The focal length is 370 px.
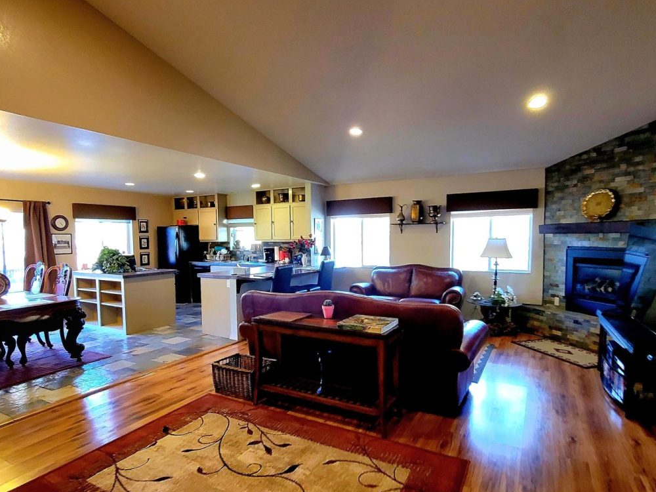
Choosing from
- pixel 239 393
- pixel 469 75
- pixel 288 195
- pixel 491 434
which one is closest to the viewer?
pixel 491 434

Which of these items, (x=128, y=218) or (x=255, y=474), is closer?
(x=255, y=474)

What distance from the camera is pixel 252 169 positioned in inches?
205

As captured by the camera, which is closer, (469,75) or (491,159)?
(469,75)

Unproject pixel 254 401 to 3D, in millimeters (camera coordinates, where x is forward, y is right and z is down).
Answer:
(2930, -602, 1269)

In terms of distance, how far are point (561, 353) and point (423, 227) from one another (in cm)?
285

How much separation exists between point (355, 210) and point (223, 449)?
5062 millimetres

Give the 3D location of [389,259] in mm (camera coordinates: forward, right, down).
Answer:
(6670, 1095, 264)

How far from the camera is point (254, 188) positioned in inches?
279

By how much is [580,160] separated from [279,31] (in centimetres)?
423

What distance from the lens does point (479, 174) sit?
5.95 m

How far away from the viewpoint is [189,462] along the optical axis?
2.15 metres

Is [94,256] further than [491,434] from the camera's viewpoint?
Yes

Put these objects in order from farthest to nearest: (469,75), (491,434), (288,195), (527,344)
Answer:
(288,195), (527,344), (469,75), (491,434)

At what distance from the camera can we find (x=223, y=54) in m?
3.66

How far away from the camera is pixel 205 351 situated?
4.29 meters

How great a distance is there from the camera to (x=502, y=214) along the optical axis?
590cm

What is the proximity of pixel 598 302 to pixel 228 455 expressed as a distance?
4726 mm

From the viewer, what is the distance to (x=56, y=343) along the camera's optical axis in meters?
4.77

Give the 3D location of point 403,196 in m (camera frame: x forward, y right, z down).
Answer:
(6.53, 1.30, -0.84)

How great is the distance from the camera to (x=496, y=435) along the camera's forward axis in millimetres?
2512

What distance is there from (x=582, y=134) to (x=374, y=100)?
2.56m

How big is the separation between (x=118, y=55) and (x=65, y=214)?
4.16 m
